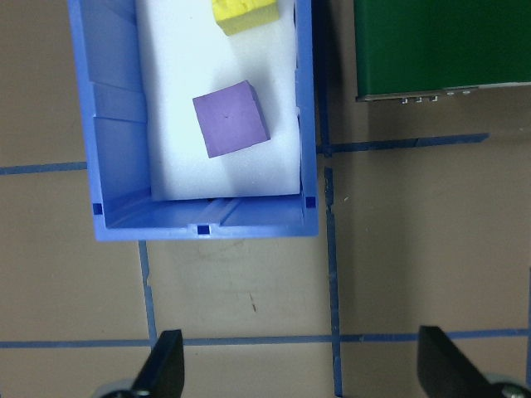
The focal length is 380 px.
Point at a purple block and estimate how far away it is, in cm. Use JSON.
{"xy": [231, 118], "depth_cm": 36.8}
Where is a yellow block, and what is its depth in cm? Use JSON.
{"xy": [245, 12], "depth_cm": 35.3}
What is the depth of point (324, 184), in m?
0.46
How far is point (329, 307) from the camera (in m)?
0.48
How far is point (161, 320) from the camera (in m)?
0.51
